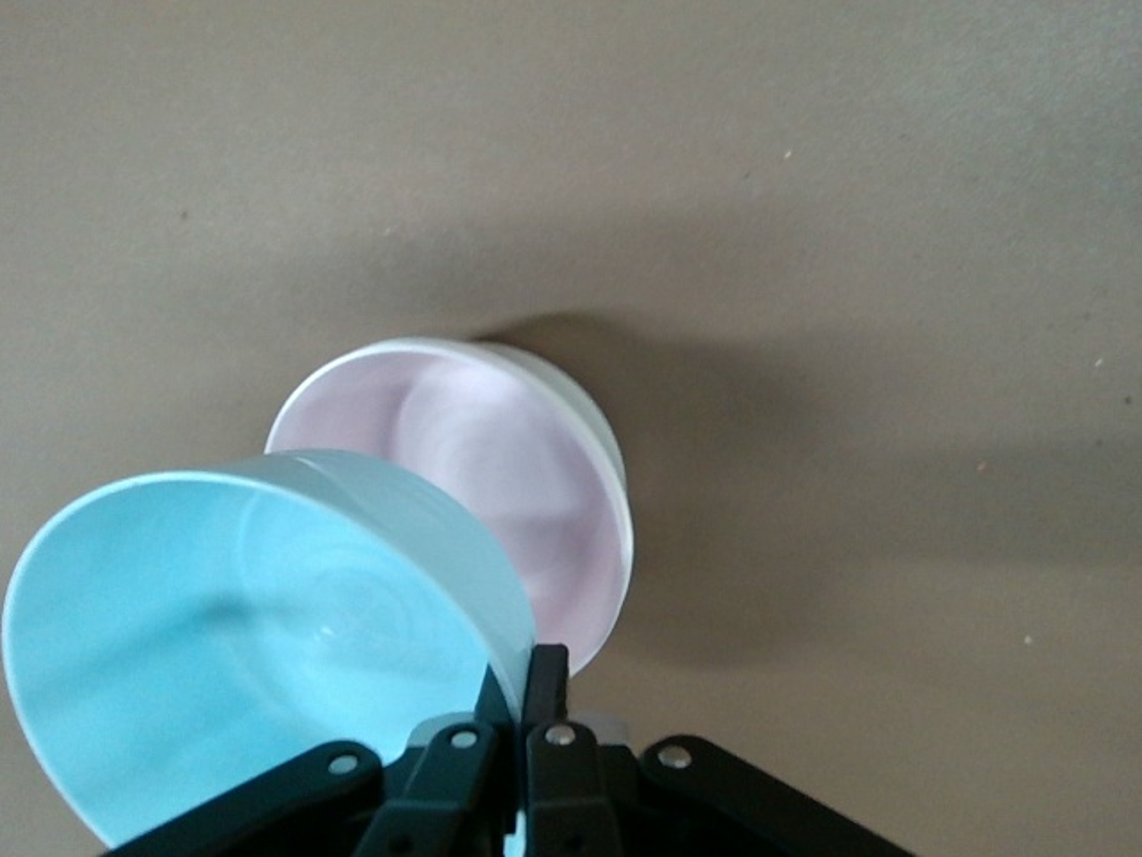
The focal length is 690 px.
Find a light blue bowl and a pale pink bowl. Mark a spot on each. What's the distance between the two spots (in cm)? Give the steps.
Light blue bowl: pixel (232, 625), depth ≈ 18.7 cm
Pale pink bowl: pixel (482, 465), depth ≈ 24.8 cm
Difference across the image ≈ 7.3 cm
Depth difference = 24.8 − 18.7 = 6.1 cm
Total distance = √(difference across the image² + depth difference²) = √(7.3² + 6.1²) = 9.5 cm
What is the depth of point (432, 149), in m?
0.225
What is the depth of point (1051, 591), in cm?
21.7
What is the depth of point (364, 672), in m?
0.193
